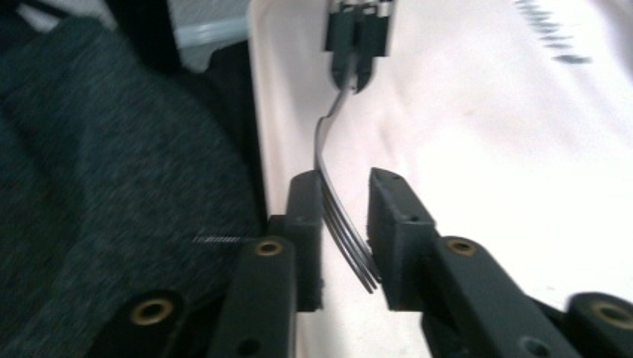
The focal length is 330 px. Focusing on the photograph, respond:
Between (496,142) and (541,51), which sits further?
(541,51)

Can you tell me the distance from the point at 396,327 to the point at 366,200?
68 mm

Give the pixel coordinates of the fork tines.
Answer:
(344, 230)

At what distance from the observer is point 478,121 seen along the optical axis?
0.206m

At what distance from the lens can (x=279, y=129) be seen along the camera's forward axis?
213 millimetres

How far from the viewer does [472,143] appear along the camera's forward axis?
19.9 cm

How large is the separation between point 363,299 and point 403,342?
0.027m

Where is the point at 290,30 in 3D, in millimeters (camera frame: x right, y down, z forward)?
(-20, -116, 253)

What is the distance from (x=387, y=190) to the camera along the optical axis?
0.302 feet

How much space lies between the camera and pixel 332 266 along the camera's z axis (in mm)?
172

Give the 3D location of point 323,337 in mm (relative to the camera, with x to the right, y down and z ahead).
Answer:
(4, 78, 157)

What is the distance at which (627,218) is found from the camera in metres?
0.173

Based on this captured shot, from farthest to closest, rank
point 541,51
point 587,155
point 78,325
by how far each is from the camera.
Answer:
point 541,51
point 587,155
point 78,325

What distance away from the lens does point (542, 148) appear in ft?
0.638

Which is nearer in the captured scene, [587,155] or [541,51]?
[587,155]

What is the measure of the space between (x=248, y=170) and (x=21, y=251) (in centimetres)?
13.5

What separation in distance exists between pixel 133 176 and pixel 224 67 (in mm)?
179

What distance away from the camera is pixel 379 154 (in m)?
0.200
